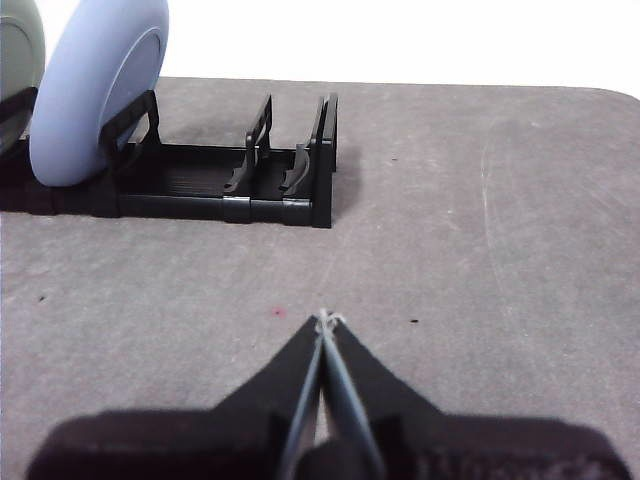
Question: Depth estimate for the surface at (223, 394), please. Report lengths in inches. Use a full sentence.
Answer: The range from the camera to the surface at (223, 394) is 9.6 inches.

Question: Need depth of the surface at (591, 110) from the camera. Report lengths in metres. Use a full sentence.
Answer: The estimated depth of the surface at (591, 110) from the camera is 0.621 metres.

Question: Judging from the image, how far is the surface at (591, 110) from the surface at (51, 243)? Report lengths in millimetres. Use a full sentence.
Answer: Taking depth into account, the surface at (591, 110) and the surface at (51, 243) are 661 millimetres apart.

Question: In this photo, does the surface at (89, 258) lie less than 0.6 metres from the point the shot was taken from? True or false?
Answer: true

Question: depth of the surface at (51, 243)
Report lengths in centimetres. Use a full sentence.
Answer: Along the camera's viewing axis, the surface at (51, 243) is 35.4 centimetres out.

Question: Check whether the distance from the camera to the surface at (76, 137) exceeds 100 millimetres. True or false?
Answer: true

